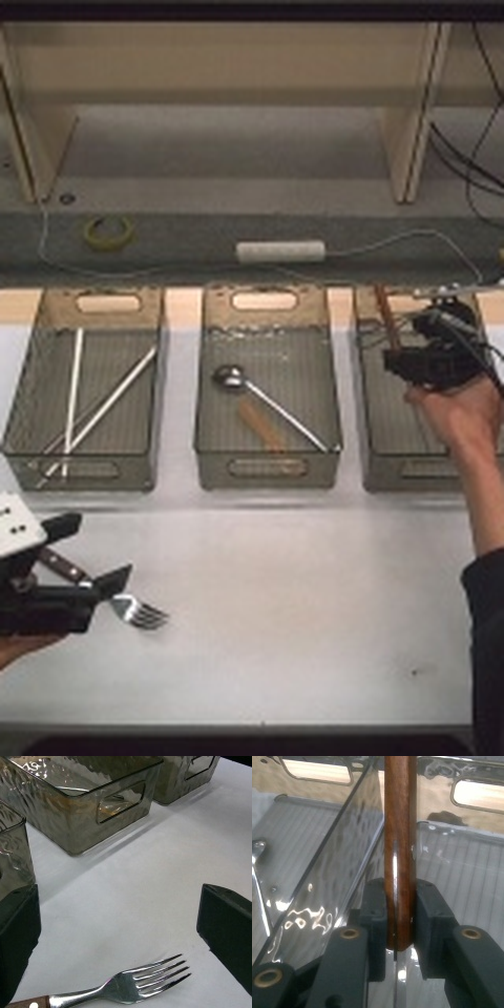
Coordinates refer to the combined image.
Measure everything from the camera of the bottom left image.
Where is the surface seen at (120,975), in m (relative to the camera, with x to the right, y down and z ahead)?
(-0.005, 0.074, 0.179)

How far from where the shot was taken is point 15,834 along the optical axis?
174mm

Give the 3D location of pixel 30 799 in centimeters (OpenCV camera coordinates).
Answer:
(-11.2, -9.7, 25.7)

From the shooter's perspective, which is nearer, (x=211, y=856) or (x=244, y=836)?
(x=211, y=856)

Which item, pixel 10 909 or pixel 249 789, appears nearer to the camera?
pixel 10 909

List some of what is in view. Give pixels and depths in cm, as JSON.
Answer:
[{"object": "fork", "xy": [126, 987], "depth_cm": 17.5}]

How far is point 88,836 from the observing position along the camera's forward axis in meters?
0.258

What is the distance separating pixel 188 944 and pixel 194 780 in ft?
0.960

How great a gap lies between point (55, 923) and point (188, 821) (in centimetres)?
24.5

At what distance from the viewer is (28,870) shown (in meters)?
0.210

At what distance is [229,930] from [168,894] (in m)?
0.163

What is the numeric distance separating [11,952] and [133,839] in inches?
9.86

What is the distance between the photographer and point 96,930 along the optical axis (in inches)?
8.11

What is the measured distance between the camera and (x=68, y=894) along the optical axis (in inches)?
8.98

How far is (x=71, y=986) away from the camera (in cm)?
17.1

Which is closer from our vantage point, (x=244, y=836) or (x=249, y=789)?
(x=244, y=836)

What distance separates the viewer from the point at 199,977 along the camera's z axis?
0.193 m

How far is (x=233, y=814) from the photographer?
0.375 m
